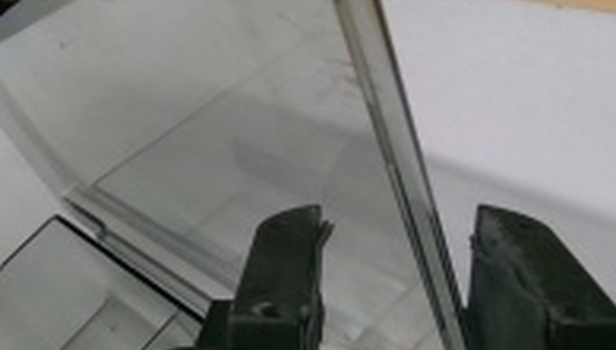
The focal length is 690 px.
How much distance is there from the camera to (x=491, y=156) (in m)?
0.247

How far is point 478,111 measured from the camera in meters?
0.266

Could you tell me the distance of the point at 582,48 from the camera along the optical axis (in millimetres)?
267

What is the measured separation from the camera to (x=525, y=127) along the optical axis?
25.0cm

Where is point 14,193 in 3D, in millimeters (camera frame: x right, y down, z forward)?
(-150, 10, 355)

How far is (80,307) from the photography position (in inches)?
10.34

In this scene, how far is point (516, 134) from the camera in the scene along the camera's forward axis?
25.0cm

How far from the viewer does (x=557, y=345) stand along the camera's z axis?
68 millimetres

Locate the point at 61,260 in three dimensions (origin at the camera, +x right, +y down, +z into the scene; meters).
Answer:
(-0.089, 0.031, 0.249)

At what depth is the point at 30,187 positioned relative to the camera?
352 millimetres

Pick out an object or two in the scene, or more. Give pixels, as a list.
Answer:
- upright lid [181,70]
